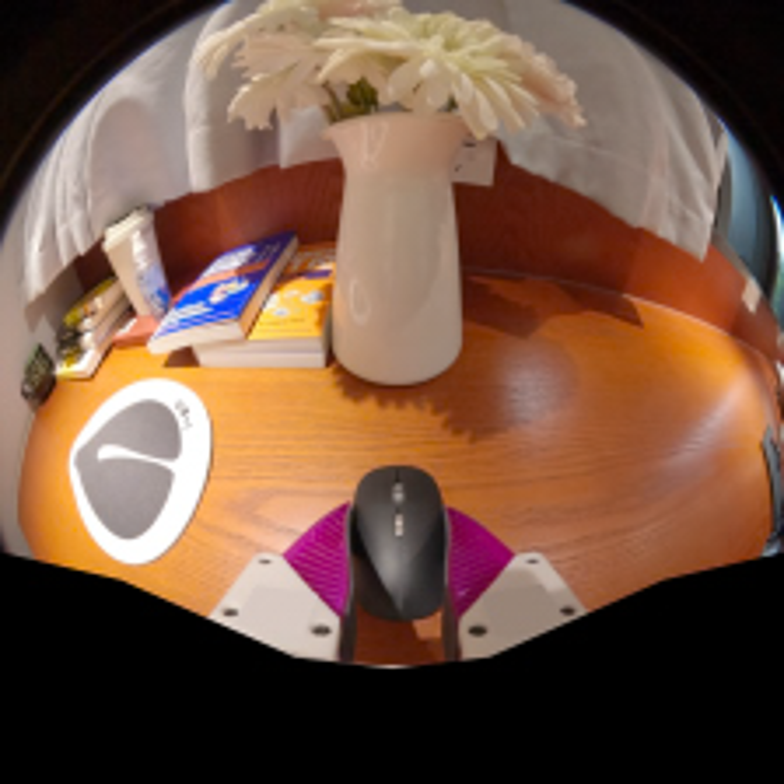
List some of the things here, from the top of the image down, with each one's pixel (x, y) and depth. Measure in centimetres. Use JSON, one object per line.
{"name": "white vase", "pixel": [397, 302], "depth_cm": 22.5}
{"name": "blue book", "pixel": [222, 302], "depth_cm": 27.5}
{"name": "yellow book", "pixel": [292, 327], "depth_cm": 27.6}

